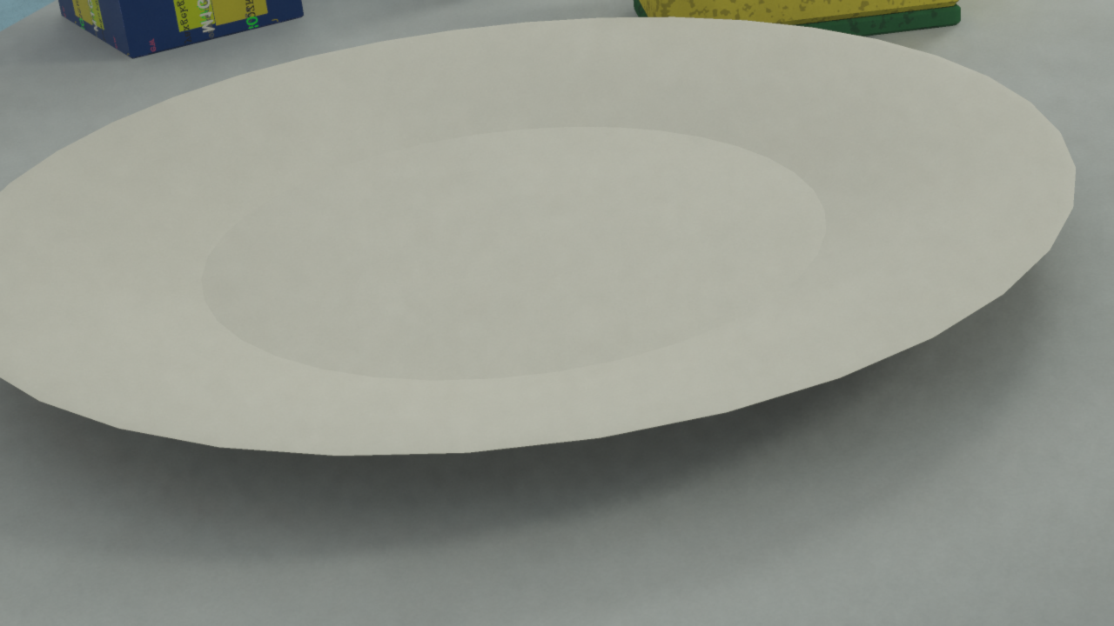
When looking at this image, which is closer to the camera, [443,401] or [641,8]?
[443,401]

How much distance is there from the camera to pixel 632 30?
19.52 inches

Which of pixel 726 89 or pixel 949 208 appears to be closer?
pixel 949 208

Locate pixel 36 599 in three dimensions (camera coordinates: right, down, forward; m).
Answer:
(-0.087, 0.048, 0.289)

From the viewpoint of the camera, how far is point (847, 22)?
52.4 centimetres

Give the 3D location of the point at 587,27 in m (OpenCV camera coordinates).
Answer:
(0.009, -0.083, 0.501)

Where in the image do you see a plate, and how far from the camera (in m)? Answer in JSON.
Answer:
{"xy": [519, 235], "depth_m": 0.401}

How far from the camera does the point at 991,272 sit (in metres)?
0.33

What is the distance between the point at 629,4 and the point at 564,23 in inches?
3.32

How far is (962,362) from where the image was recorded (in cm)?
33.4

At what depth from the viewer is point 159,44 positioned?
0.58 metres

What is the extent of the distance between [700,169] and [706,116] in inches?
1.26

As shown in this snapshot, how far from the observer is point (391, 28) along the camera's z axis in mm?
584

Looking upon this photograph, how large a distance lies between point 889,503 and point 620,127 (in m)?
0.19

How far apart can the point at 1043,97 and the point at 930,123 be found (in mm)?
64

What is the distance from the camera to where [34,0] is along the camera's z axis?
388.1cm

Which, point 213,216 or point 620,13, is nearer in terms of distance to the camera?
point 213,216

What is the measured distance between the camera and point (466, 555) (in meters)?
0.29
